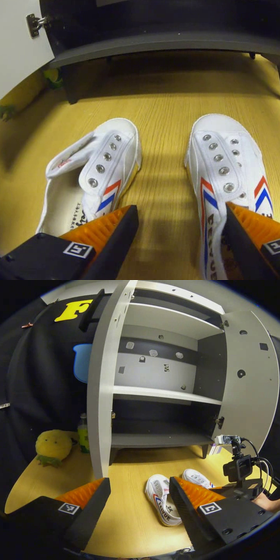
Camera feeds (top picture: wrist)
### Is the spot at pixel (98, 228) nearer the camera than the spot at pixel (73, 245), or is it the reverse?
The spot at pixel (73, 245).

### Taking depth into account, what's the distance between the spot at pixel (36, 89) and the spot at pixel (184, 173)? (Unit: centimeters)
Approx. 50.5 cm.

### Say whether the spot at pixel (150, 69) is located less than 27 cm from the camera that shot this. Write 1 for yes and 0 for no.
0

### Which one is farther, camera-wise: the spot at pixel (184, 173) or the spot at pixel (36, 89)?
The spot at pixel (36, 89).

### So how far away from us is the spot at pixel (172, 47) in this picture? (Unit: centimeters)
Approx. 21.4 cm.

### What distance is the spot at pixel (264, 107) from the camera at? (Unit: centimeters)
Approx. 24.4 cm.

